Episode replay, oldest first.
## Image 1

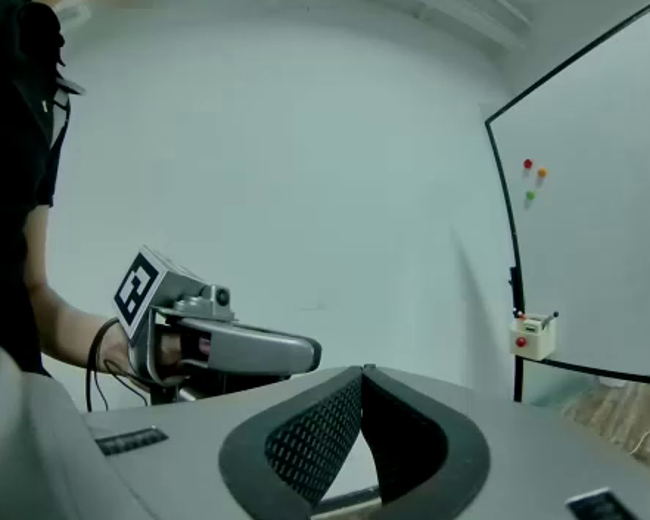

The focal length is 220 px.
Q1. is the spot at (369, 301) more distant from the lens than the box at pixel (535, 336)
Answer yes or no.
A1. Yes

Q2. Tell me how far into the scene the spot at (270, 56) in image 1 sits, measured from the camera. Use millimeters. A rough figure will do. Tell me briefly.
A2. 1019 mm or so.

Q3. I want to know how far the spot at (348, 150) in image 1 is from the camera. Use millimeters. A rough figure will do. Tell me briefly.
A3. Depth: 1022 mm.

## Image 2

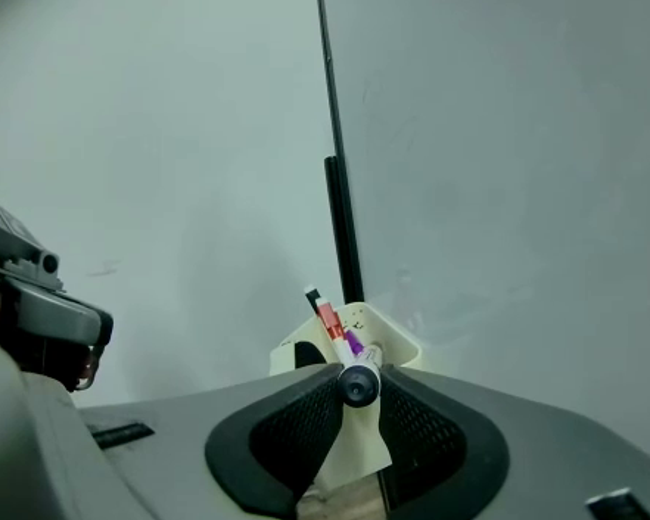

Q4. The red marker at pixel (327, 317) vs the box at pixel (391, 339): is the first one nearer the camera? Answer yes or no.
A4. No

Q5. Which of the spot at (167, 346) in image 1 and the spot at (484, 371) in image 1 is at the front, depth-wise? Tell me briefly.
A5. Looks like the spot at (167, 346) in image 1.

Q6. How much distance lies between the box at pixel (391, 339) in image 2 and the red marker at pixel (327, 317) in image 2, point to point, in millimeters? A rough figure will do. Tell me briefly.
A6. About 63 mm, straight-line.

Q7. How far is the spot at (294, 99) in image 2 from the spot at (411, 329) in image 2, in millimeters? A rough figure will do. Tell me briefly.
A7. I get 757 mm.

